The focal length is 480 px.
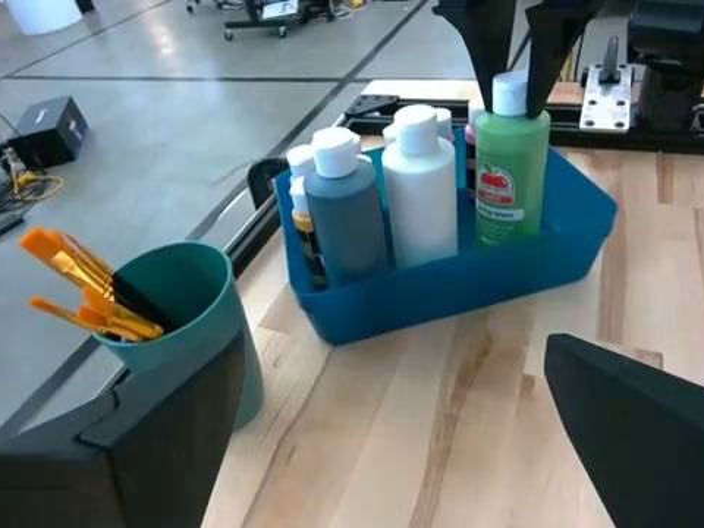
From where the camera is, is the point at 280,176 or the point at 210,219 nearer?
the point at 280,176

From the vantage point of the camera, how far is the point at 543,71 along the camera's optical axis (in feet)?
0.972

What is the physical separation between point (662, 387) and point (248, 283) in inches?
16.06

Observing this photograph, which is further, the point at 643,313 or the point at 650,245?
the point at 650,245

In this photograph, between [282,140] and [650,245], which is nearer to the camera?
[650,245]

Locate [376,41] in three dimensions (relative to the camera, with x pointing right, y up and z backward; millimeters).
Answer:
(176, 1618, -3464)

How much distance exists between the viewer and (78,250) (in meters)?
0.273

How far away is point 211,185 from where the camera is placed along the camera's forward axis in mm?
2286

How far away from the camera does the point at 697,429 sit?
0.214ft

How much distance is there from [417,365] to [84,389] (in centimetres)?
148.2

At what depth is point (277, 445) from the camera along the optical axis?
325mm

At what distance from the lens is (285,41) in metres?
3.771

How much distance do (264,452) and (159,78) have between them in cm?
385.0

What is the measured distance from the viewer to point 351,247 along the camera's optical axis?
12.76 inches

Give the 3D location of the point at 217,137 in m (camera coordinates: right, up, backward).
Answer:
(-0.757, 0.715, -2.683)

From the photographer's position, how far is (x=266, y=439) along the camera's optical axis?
0.329 metres

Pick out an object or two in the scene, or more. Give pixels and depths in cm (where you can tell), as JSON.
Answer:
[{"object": "grey-blue bottle", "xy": [342, 206], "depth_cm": 30.1}, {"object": "tall white bottle", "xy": [421, 191], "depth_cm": 31.3}, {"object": "teal cup", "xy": [181, 317]}, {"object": "blue tray", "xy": [569, 251], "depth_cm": 36.0}, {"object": "green bottle", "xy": [511, 175], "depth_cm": 32.7}]

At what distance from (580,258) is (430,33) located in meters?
3.494
